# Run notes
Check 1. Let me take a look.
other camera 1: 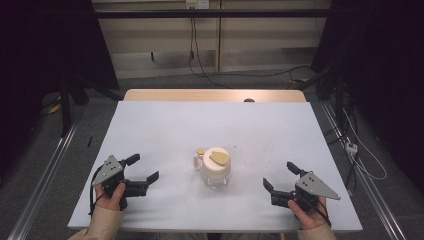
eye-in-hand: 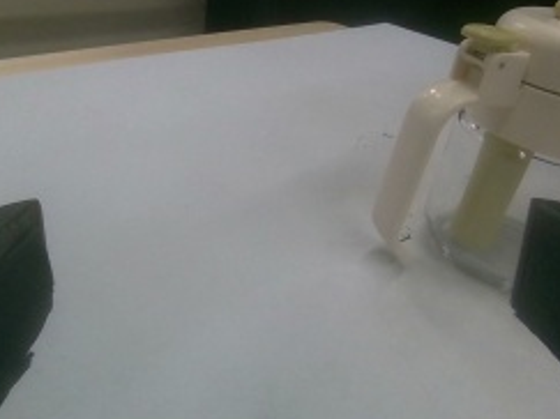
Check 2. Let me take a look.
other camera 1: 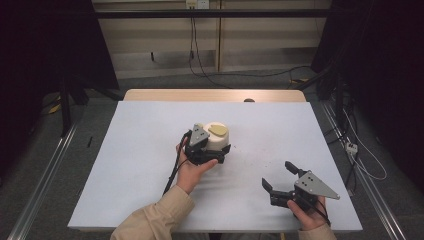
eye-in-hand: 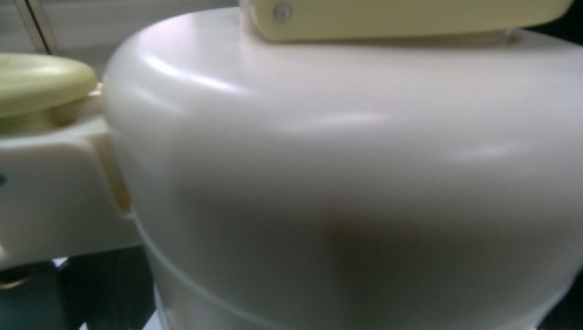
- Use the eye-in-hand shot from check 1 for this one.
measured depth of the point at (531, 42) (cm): 19.6
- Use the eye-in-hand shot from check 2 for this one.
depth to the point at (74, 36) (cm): 112.7
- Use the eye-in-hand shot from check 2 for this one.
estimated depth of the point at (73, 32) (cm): 111.9
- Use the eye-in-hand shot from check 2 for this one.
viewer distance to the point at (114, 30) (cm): 120.6
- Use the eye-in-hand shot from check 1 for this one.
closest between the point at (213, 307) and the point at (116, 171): point at (213, 307)
